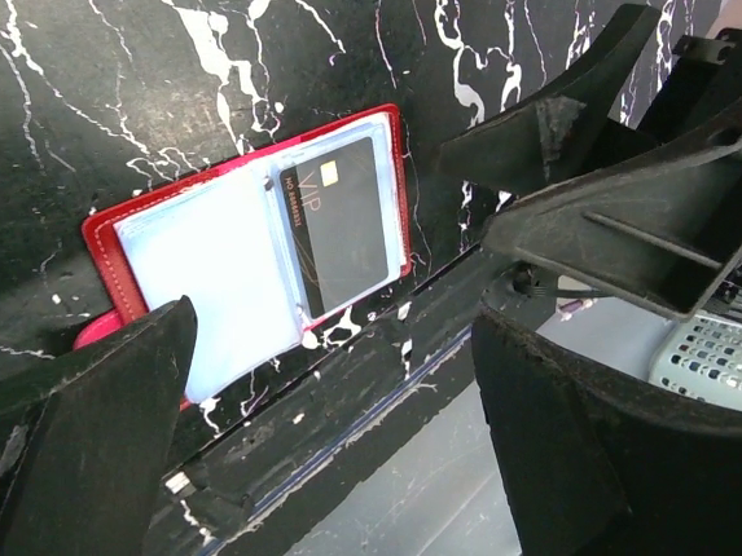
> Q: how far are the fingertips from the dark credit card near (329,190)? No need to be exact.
11 cm
